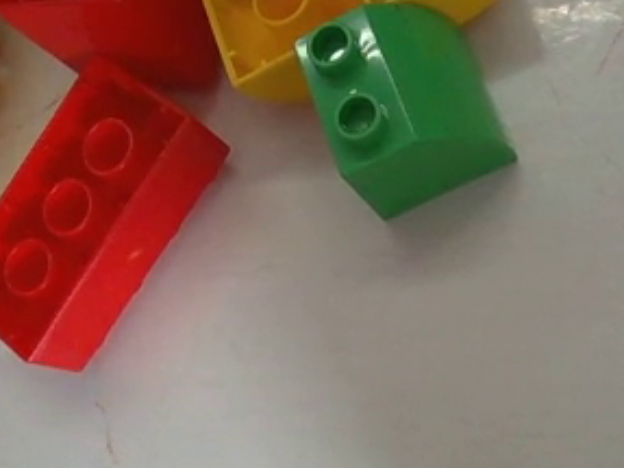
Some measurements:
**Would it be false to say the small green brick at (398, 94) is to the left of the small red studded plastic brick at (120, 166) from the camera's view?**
yes

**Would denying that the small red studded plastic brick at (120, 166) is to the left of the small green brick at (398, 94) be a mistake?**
yes

